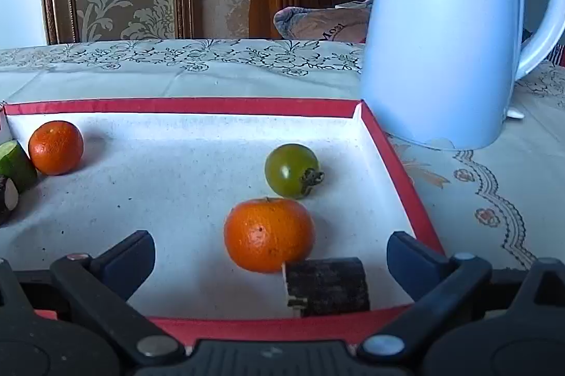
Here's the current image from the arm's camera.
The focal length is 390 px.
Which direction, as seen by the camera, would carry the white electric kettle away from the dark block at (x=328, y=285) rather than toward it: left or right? Right.
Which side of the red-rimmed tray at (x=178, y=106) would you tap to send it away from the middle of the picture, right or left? Right.
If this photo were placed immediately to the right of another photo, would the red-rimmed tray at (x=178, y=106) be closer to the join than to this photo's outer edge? Yes.
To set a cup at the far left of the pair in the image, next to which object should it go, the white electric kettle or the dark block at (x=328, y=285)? The dark block.
